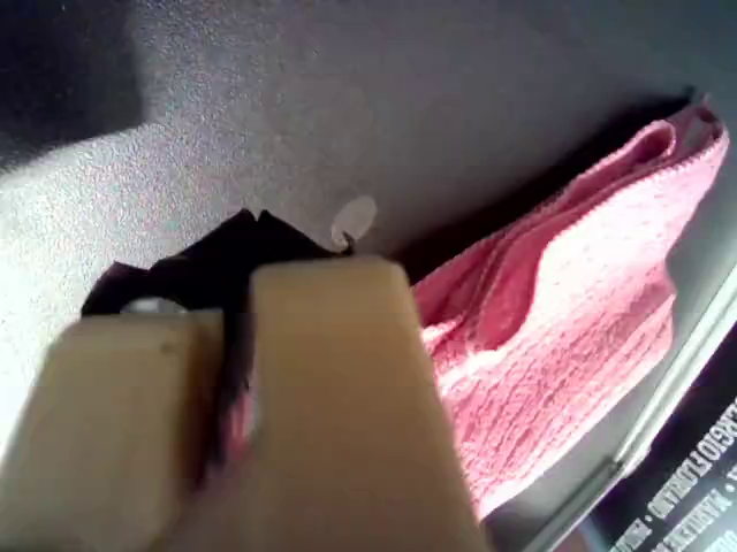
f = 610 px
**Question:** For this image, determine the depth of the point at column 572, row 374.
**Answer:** 8.9 inches

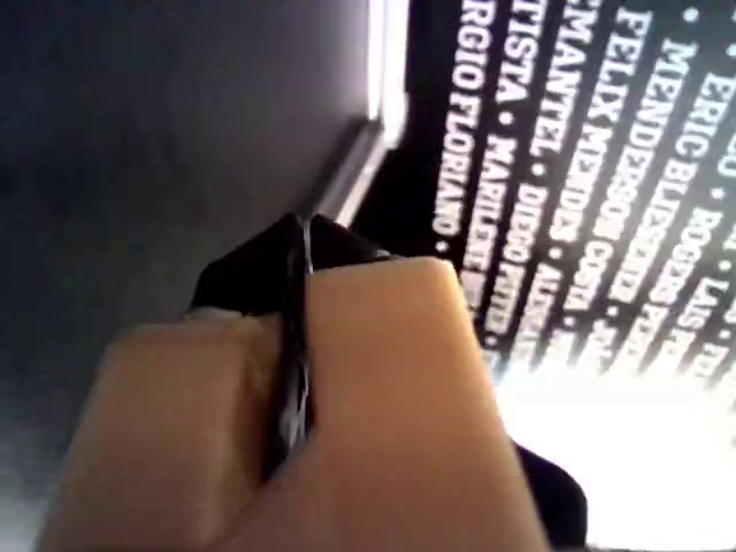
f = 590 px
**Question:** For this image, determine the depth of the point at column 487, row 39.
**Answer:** 21.2 inches

